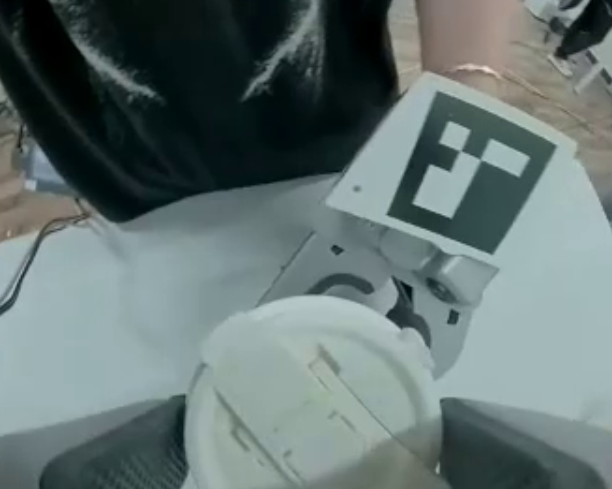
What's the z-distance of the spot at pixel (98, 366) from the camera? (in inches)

That's 9.8 in.

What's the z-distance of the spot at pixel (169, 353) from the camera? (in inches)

That's 10.2 in.

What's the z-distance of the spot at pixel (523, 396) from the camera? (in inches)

That's 10.0 in.

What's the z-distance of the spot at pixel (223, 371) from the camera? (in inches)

That's 3.5 in.

